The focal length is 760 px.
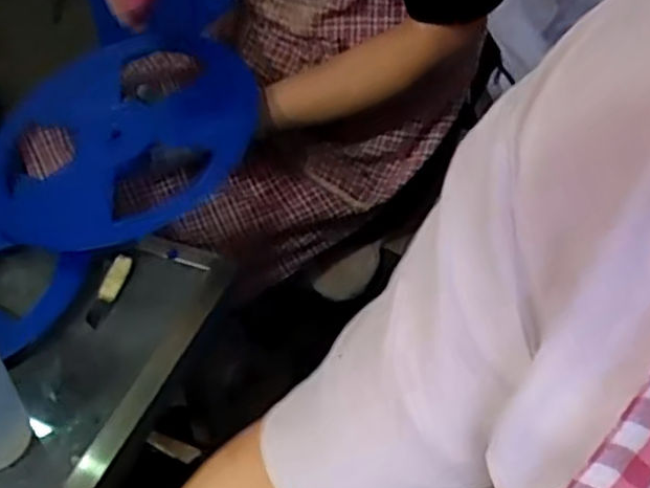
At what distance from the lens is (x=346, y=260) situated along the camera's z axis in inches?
41.88

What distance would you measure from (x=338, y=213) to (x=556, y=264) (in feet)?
2.340

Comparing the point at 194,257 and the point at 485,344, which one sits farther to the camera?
the point at 194,257

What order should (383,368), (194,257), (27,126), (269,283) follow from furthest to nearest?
(269,283)
(27,126)
(194,257)
(383,368)

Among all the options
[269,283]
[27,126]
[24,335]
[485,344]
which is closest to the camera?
[485,344]

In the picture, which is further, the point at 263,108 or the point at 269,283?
the point at 269,283

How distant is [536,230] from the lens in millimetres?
230

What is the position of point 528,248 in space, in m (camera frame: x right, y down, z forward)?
(0.060, 0.002, 0.234)

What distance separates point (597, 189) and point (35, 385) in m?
0.578

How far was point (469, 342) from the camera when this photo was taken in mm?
249

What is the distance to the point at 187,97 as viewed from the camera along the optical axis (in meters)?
0.877

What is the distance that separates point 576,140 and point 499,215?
0.034 metres

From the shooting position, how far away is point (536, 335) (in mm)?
232

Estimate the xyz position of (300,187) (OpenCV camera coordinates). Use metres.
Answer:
(-0.031, -0.064, 0.923)

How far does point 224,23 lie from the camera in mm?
1056

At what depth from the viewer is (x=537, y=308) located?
0.764 feet

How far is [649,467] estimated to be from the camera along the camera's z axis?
0.204 meters

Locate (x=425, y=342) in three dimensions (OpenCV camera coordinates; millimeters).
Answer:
(34, 34, 260)

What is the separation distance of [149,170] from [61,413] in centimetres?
31.6

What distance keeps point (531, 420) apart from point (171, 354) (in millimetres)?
527

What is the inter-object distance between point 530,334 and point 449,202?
50 mm

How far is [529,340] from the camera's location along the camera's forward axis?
0.771 feet

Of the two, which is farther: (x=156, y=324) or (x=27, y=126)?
(x=27, y=126)
